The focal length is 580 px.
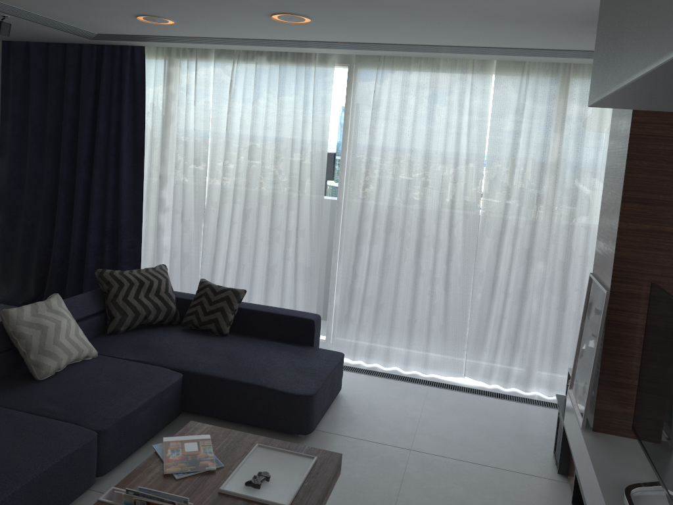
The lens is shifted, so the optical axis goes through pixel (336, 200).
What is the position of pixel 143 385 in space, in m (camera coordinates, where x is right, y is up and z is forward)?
(-1.13, -1.09, 3.41)

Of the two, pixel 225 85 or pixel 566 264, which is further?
pixel 225 85

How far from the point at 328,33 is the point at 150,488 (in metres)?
2.88

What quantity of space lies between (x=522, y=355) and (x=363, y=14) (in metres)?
2.92

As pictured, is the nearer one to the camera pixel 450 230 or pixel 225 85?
pixel 450 230

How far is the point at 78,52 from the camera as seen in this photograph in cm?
540

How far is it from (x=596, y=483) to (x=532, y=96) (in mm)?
2839

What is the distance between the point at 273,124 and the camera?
507cm

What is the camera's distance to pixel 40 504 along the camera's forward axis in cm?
250

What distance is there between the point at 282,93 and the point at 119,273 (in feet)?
6.44

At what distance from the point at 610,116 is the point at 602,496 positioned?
2.85 meters

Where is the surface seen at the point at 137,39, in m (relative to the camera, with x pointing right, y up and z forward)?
(-1.65, 1.33, 4.82)

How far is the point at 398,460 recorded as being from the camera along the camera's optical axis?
3396mm

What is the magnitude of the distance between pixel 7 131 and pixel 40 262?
1.31 metres

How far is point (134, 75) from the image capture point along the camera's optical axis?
5.30 meters

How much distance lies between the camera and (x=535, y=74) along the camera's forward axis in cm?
441

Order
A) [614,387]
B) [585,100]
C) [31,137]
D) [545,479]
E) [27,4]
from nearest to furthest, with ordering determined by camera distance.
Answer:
[614,387]
[545,479]
[27,4]
[585,100]
[31,137]

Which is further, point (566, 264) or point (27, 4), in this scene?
point (566, 264)

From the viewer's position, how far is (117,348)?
3.94 meters

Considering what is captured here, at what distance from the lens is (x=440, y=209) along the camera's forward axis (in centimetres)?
463

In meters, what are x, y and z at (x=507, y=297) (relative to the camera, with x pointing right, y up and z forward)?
(1.34, -0.76, 4.54)

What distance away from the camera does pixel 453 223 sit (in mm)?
4589

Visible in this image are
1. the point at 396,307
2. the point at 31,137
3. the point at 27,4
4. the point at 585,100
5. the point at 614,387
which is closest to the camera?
the point at 614,387
